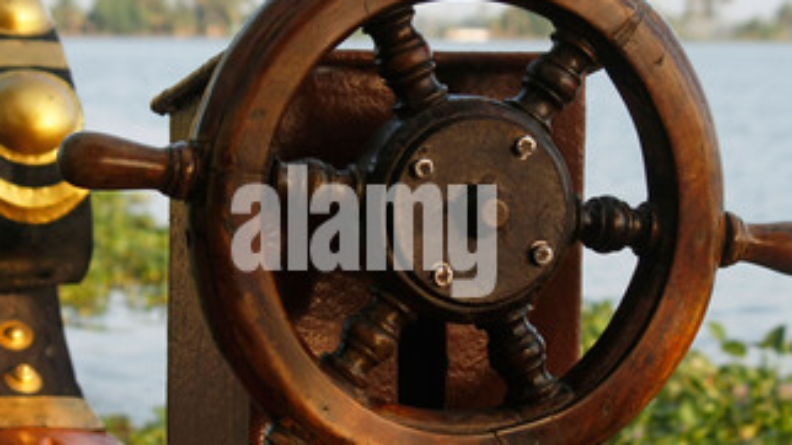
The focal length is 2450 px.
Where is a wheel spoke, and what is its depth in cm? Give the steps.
Pixel: (407, 62)
Endpoints: (387, 13), (424, 109)
Size in pixels = √((424 - 387)² + (109 - 13)²) = 103 px
Physical size ≈ 7.7 cm
Depth = focal length × physical size / size in pixels = 2450 × 7.7 / 103 = 183.2 cm
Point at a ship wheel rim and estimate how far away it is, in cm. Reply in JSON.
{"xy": [650, 286], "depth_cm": 187.9}
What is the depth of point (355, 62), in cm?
195.3
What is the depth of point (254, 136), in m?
1.797
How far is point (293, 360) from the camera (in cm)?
179.7
